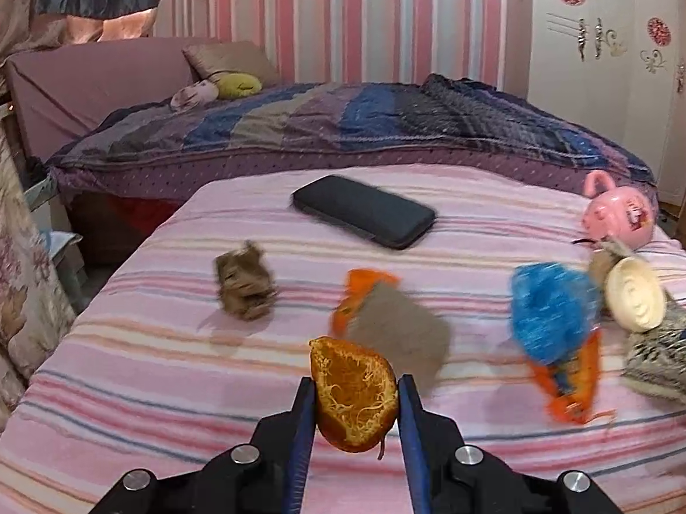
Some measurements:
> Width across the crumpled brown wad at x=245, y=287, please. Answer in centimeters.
~4.0cm.
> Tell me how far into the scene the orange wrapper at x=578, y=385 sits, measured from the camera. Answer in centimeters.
~19.0cm.
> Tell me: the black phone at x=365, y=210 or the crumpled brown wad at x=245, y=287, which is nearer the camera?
The crumpled brown wad.
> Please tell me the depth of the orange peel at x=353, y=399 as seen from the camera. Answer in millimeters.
~111mm.
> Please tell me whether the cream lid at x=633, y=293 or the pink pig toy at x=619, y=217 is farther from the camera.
The pink pig toy.
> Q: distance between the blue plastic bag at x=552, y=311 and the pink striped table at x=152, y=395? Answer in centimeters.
~24.5cm.
